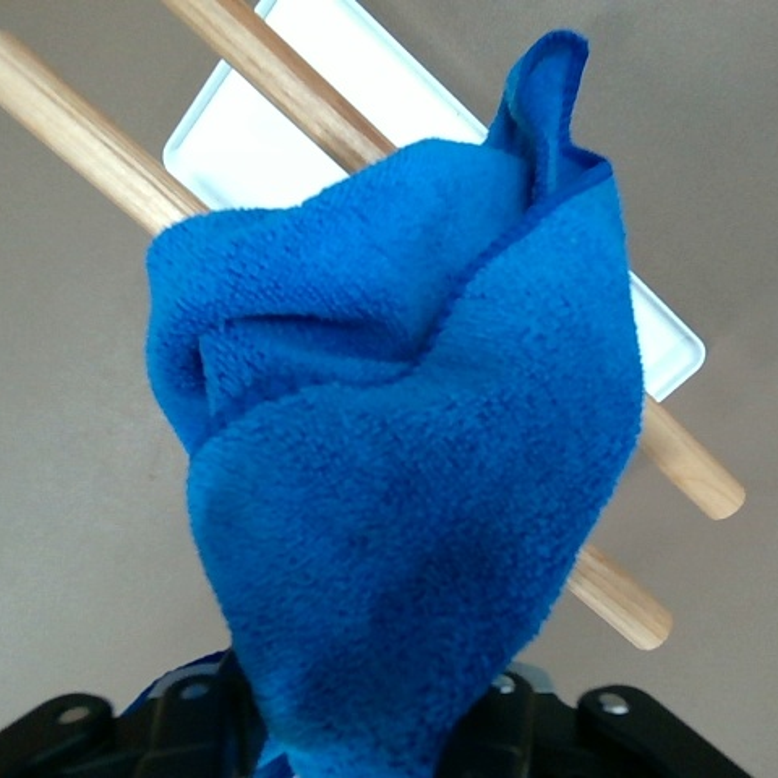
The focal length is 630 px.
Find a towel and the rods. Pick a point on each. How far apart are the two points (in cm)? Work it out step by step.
Towel: at (401, 487), depth ≈ 10.7 cm
Rods: at (94, 146), depth ≈ 15.1 cm
Gap in the image plane ≈ 10.6 cm
Depth gap = 15.1 - 10.7 = 4.4 cm
Total distance = sqrt(gap in the image plane^2 + depth gap^2) = sqrt(10.6^2 + 4.4^2) = 11.5 cm
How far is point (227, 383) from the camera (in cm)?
11.5
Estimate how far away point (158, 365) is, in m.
0.123
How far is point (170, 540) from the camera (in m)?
0.359
